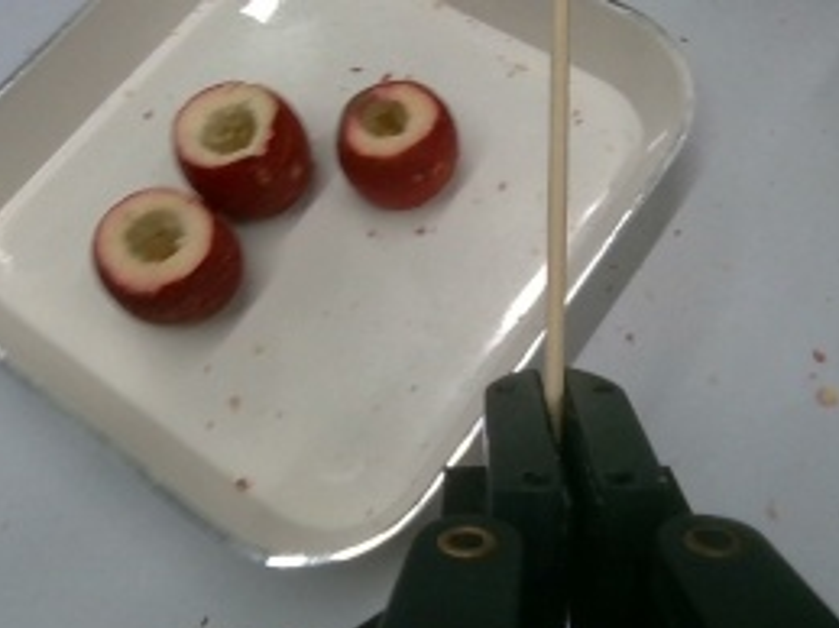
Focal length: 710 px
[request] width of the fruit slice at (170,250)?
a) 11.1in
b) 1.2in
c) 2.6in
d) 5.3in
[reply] b)
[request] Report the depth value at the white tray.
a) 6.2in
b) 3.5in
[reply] a)
